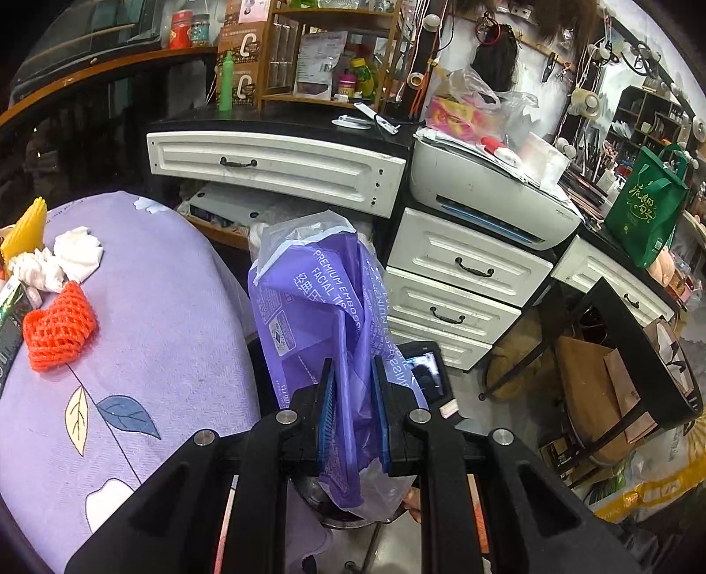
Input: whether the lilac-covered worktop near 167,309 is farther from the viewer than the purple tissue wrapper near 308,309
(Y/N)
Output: Y.
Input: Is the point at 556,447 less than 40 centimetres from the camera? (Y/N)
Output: N.
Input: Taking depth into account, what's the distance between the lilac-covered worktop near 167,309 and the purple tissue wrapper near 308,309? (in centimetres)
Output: 14.3
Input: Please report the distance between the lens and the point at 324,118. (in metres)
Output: 0.572
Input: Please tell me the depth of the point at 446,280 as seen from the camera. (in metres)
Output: 0.688
